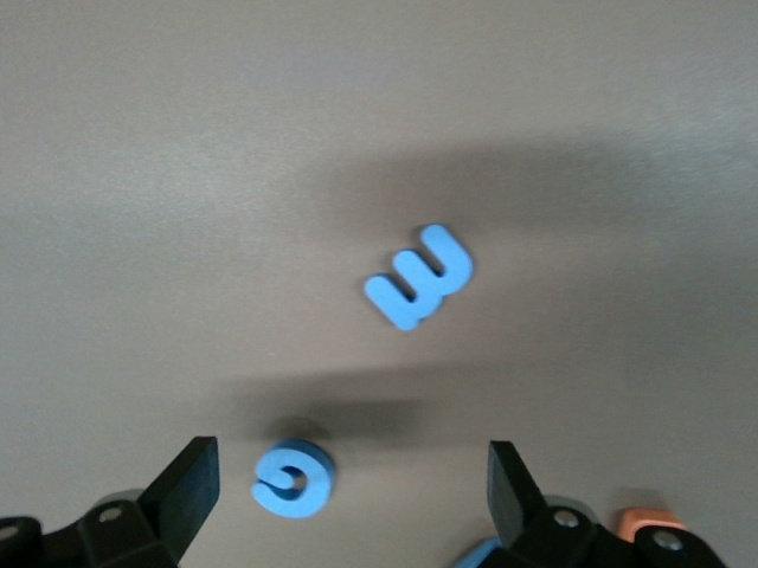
Question: Does the blue foam W-like letter at [430, 284] sit on the left-hand side of the gripper in this picture?
Answer: no

Question: In the direction the fingers point, how far is the blue foam W-like letter at [430, 284] ahead of the jaws?
Answer: about 9 mm

Question: Relative to the claw's center line in the wrist camera, how far up or down is the blue foam W-like letter at [430, 284]?
Answer: up by 63 mm

